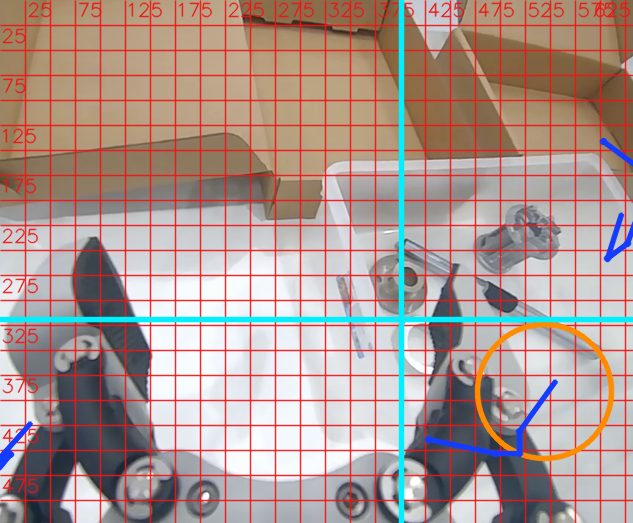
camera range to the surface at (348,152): 39.8 centimeters
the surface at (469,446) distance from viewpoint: 7.5 centimeters
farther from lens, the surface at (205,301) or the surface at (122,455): the surface at (205,301)
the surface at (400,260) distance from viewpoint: 34.9 centimeters
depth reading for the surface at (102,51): 30.3 centimeters
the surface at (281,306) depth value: 30.7 centimeters
